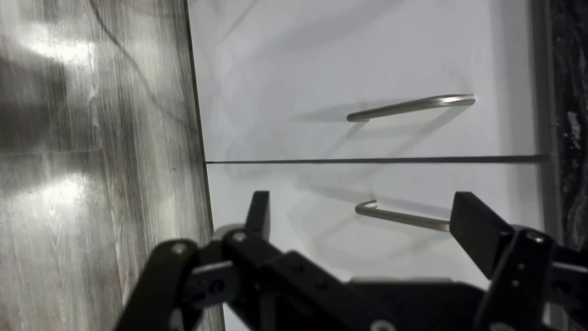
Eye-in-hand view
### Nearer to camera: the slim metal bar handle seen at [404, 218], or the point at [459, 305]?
point at [459, 305]

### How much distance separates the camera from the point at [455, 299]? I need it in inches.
3.5

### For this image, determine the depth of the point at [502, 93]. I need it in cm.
21.8

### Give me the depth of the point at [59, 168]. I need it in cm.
65.3

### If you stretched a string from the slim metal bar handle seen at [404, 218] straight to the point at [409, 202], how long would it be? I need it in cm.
1.5

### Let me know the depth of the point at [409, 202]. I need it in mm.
292

